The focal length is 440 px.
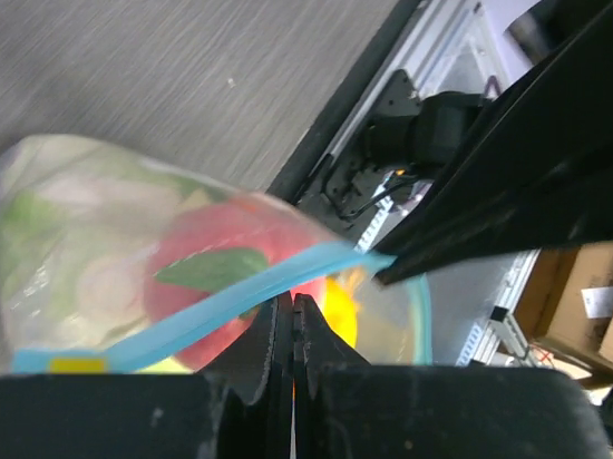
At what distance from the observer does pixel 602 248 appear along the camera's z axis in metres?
1.18

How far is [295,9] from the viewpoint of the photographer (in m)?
0.44

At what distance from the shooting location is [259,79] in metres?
0.42

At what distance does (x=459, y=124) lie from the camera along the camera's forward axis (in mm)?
413

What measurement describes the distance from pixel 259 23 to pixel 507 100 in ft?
1.06

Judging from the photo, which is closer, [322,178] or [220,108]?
[220,108]

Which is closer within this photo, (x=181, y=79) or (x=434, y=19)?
(x=181, y=79)

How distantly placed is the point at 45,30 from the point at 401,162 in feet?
1.13

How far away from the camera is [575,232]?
0.11m

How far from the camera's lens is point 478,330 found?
2.580 feet

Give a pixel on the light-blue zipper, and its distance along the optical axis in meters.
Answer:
[223,309], 0.129 meters

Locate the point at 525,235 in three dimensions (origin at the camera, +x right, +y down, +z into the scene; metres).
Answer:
(0.058, 0.002, 0.117)

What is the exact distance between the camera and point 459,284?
719 millimetres

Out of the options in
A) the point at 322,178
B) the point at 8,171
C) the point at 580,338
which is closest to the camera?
the point at 8,171

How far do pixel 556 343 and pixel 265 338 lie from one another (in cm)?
130.2

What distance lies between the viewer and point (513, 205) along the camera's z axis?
11.6 cm

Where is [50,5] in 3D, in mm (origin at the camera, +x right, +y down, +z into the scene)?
(-176, -154, 300)

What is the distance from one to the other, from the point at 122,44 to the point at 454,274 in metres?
0.57
